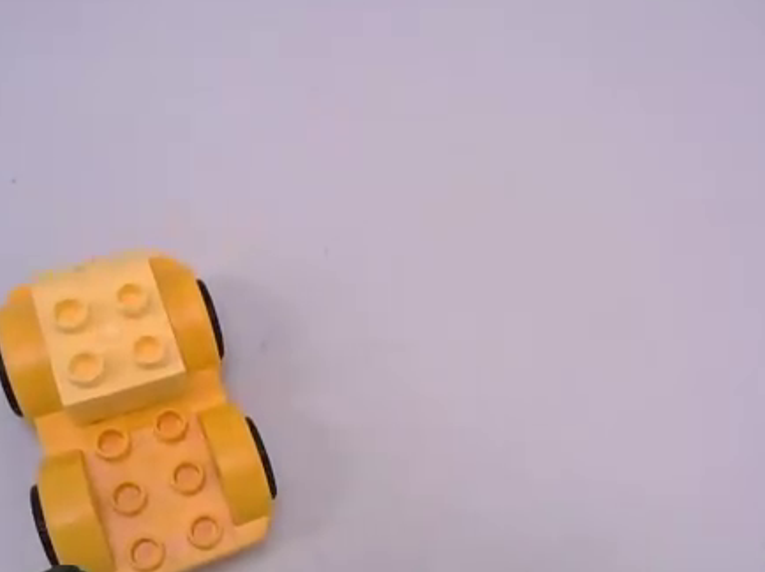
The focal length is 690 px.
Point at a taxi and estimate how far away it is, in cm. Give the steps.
Position in the image: (145, 426)
Edge pixels: (41, 451), (223, 385)
Apparent size = sqrt((223 - 41)^2 + (451 - 385)^2) = 194 px
Actual size: about 5.2 cm
Depth = focal length * actual size / apparent size = 690 * 5.2 / 194 = 18.5 cm
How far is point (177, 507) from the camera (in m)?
0.190
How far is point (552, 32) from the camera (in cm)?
33.5
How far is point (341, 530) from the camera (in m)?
0.219
